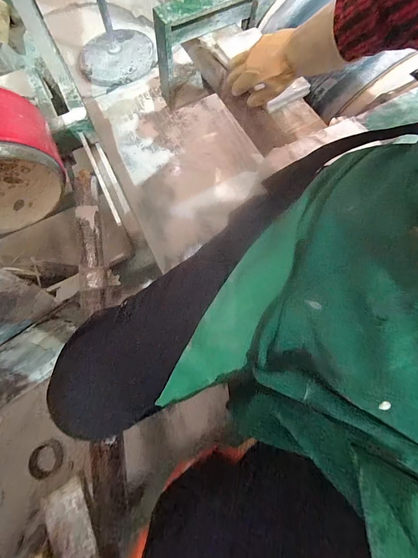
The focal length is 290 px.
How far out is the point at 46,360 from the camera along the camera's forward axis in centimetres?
101.2

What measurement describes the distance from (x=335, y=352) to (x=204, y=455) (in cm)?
31.1

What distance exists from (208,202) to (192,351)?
3.068 ft

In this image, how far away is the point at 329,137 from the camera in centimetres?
41.7

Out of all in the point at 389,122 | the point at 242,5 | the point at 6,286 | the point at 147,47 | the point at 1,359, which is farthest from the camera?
the point at 147,47

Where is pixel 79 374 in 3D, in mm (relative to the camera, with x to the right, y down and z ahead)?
(-142, 92, 335)

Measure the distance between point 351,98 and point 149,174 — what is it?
0.870m

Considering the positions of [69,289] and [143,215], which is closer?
[69,289]

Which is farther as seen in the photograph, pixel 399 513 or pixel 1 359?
pixel 1 359

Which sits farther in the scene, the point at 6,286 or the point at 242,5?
the point at 6,286

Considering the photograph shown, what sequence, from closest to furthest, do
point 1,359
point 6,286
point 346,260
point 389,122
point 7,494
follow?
1. point 346,260
2. point 389,122
3. point 6,286
4. point 1,359
5. point 7,494

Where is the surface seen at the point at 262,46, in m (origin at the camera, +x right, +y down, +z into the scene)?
(0.096, -0.418, 0.444)

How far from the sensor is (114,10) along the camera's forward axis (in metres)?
1.300

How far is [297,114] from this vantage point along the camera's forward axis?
52.5 cm

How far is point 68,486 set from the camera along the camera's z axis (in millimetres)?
617

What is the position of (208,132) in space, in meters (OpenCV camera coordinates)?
(-0.004, -0.688, 1.218)

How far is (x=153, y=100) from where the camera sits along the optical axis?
4.040ft

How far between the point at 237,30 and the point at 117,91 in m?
0.965

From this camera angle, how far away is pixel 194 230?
3.790 ft

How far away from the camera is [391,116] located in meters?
0.446

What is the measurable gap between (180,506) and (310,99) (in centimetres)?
68.5

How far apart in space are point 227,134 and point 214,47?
0.711 metres

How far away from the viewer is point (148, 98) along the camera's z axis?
4.034 feet
